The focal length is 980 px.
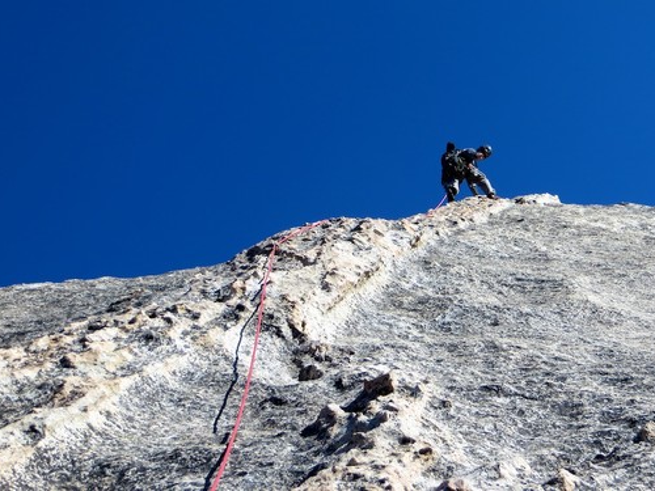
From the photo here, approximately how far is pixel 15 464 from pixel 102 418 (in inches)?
43.9

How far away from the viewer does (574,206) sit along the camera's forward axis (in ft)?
73.1

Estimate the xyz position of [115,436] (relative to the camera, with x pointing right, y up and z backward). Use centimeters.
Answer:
(-190, -172, -884)

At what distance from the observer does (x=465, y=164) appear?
1037 inches

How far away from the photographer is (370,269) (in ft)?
46.2

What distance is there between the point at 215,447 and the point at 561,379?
12.4 ft

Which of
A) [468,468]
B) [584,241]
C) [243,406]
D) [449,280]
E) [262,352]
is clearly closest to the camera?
[468,468]

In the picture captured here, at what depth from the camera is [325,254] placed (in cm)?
1433

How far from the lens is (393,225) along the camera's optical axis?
1678 cm

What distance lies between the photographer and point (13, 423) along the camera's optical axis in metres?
8.61

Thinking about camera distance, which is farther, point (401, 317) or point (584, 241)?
point (584, 241)

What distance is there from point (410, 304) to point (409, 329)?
1.15 metres

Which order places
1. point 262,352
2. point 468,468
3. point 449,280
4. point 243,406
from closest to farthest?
point 468,468 < point 243,406 < point 262,352 < point 449,280

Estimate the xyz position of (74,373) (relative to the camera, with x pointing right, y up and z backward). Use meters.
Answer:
(-2.53, -1.28, -9.81)

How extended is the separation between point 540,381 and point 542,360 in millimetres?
758

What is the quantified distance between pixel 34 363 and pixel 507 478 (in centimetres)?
514

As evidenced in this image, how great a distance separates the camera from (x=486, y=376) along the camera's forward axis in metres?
10.2

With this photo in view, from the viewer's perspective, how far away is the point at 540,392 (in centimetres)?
967

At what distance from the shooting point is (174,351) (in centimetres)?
1060

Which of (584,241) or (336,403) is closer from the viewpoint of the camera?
(336,403)

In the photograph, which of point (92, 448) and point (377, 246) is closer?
point (92, 448)

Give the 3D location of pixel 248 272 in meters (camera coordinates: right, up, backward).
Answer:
(-1.09, -0.38, -13.43)

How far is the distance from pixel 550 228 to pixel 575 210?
265 cm
